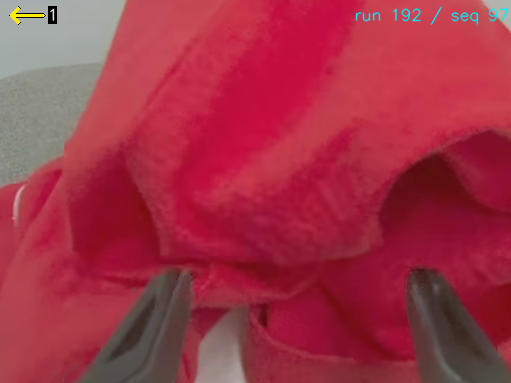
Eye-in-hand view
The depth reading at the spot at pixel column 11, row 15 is forty-seven centimetres.
